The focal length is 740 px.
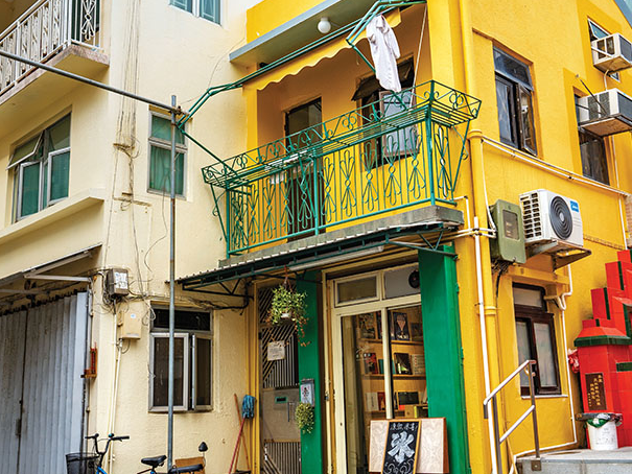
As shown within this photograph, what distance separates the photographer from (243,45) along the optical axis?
37.2 feet

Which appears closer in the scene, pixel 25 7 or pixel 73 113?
pixel 73 113

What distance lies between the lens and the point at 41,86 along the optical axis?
34.4ft

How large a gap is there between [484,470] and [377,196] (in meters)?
3.44

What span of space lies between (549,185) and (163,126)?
549 centimetres

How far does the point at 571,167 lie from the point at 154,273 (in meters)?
6.20

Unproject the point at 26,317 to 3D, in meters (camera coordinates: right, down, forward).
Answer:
(-4.15, 1.16, 10.53)

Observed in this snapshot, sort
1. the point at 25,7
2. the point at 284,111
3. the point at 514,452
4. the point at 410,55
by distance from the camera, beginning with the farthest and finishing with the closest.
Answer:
the point at 25,7
the point at 284,111
the point at 410,55
the point at 514,452

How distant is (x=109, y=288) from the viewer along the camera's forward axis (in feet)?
29.9

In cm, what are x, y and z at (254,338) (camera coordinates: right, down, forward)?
(-89, 147, 1066)

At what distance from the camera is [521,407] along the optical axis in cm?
860

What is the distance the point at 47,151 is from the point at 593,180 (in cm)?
835

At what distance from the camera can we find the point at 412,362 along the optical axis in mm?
9088

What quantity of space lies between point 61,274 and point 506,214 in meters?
6.03

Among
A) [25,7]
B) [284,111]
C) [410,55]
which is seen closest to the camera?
[410,55]

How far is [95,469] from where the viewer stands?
8.45 meters

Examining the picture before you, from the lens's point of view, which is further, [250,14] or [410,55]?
[250,14]

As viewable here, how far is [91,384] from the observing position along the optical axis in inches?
355

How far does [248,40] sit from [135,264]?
14.7 feet

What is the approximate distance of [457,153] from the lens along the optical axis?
8678mm

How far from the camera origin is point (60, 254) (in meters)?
10.2

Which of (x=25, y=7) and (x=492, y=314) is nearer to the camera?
(x=492, y=314)

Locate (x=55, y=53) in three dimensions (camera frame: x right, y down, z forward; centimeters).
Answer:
(-359, -253, 1010)
